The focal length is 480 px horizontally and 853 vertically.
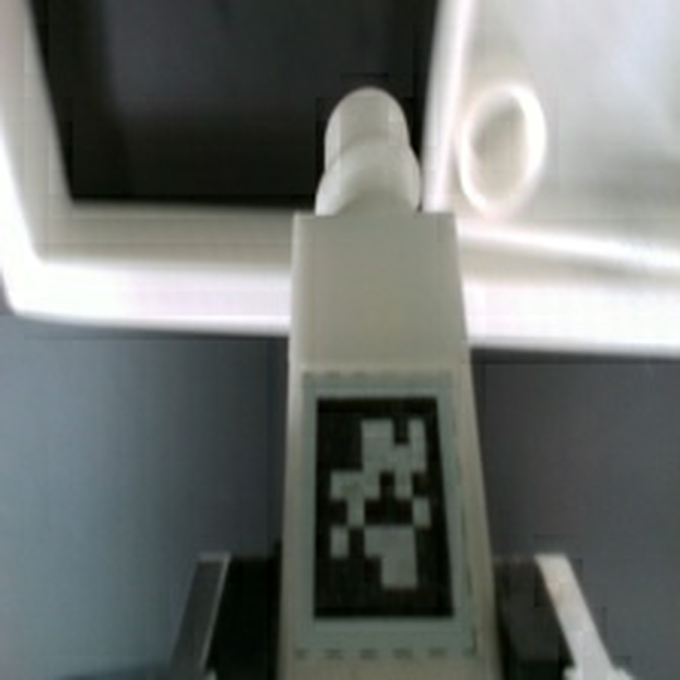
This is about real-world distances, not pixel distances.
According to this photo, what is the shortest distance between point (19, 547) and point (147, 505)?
11.5cm

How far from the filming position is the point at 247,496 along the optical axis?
0.327 m

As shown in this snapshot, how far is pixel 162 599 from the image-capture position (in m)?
0.380

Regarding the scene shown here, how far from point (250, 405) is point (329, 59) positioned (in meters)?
0.135

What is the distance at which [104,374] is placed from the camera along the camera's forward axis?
0.961 ft

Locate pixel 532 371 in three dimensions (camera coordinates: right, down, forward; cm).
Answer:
(10.5, 1.2, 26.9)

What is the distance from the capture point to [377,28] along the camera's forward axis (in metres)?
0.205

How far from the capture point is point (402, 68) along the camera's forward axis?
8.28 inches

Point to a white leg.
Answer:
(368, 159)

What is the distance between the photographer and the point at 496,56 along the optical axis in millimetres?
204

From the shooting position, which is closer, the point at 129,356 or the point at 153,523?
the point at 129,356

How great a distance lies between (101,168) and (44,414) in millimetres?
127

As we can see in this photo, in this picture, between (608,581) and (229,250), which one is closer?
(229,250)

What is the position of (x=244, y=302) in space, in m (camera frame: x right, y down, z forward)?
(-0.048, -0.009, 0.226)

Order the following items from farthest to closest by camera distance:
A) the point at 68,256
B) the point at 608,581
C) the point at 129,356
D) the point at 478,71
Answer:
the point at 608,581 → the point at 129,356 → the point at 68,256 → the point at 478,71

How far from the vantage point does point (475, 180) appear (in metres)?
0.207

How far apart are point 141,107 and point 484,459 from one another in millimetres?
222

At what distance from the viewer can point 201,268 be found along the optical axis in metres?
0.219
